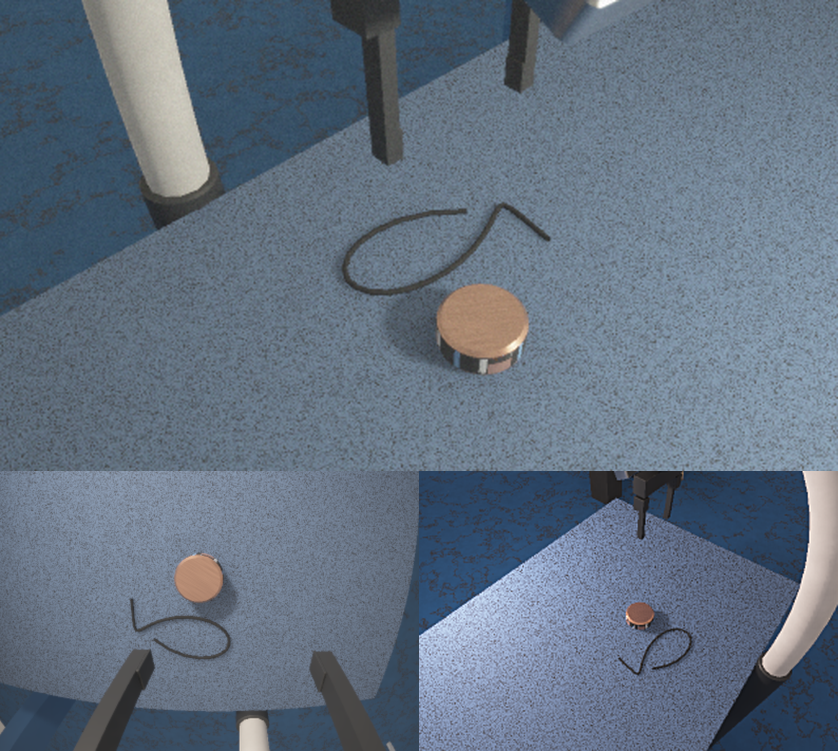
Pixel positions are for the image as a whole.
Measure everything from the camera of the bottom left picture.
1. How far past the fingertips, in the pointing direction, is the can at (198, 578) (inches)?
Approximately 10.3 in
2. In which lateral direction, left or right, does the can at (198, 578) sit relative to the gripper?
Left
